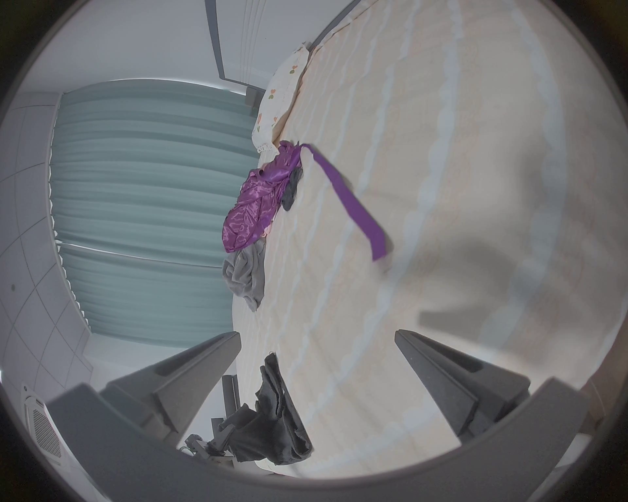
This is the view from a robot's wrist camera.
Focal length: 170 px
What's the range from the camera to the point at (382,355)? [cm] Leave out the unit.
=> 11.4
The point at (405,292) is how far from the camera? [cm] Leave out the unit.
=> 10.9
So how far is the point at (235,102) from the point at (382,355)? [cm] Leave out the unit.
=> 181.5
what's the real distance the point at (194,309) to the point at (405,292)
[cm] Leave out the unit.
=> 238.3
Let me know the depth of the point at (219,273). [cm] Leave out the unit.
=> 170.5
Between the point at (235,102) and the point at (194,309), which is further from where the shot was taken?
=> point at (194,309)
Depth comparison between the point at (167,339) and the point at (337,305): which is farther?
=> point at (167,339)
